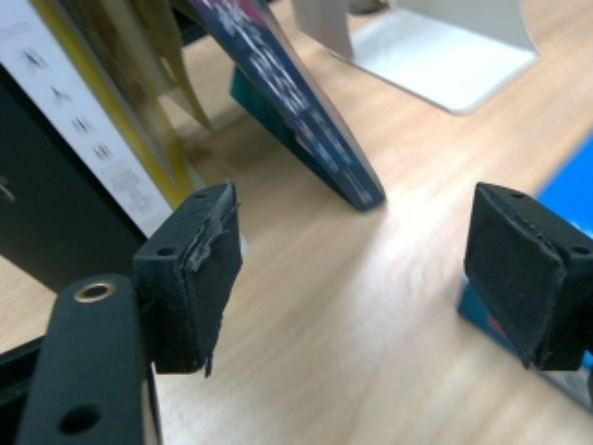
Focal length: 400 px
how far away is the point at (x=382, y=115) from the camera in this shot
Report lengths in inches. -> 10.5 in
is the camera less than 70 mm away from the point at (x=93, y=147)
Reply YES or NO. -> NO
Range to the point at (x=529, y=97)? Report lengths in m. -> 0.247 m
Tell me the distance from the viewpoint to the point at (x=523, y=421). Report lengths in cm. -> 14.4 cm
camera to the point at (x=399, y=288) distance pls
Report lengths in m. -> 0.189 m
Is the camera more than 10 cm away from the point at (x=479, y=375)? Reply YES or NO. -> YES
